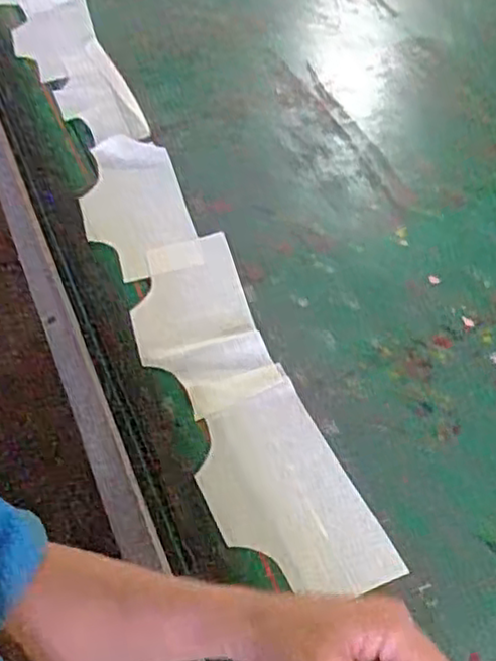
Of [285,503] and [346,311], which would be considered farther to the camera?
[346,311]

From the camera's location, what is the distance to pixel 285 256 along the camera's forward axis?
0.852 m

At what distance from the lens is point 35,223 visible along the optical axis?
3.156 feet

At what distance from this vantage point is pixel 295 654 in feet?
1.097

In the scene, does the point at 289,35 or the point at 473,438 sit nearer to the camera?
the point at 473,438

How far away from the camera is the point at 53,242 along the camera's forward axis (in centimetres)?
94.9

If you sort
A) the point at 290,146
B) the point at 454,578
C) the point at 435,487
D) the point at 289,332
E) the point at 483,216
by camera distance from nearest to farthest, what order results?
the point at 454,578 < the point at 435,487 < the point at 289,332 < the point at 483,216 < the point at 290,146

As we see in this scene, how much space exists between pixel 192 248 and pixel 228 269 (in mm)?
64

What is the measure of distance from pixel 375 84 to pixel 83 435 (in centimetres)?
74.5

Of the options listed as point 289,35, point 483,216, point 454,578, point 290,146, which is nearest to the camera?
point 454,578

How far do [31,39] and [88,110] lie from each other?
30.2 centimetres

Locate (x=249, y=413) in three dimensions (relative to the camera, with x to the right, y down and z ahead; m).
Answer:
(0.002, 0.089, 0.728)

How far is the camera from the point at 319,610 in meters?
0.340

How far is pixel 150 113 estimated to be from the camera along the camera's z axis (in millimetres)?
1116

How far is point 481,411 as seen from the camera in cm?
71.3

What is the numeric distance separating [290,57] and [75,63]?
345mm

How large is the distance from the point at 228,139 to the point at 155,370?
443 millimetres

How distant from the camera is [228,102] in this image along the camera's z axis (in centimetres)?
108.7

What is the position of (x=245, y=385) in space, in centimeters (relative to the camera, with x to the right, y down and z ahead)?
(-0.2, 6.2, 75.5)

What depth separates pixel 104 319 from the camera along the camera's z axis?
86.5cm

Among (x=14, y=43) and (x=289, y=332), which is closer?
(x=289, y=332)

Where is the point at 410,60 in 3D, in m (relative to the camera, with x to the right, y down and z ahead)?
(0.255, -0.403, 1.166)

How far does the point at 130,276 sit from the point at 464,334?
40.9cm
